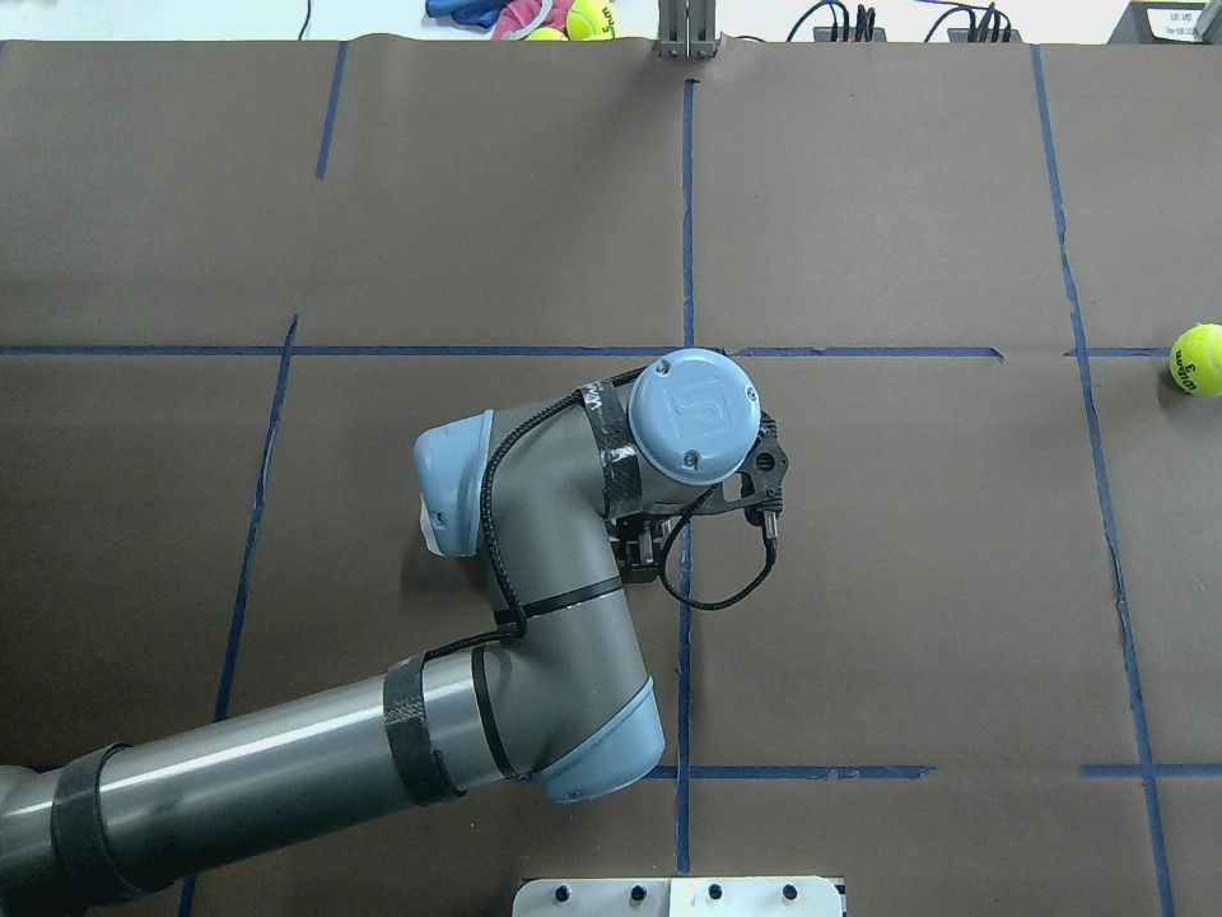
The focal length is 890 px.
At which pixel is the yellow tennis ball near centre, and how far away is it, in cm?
(1206, 359), 83.6 cm
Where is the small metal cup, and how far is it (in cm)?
(1220, 22), 108.0 cm
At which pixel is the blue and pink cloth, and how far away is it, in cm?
(511, 21), 116.6 cm
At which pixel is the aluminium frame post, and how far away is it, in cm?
(686, 28), 99.2 cm
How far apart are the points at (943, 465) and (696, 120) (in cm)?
47.2
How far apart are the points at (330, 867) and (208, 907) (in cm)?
9.5
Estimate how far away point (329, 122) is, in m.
0.99
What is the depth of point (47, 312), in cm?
90.2
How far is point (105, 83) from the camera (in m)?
1.01
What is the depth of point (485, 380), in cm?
88.6
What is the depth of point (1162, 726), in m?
0.77
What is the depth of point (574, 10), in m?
1.13
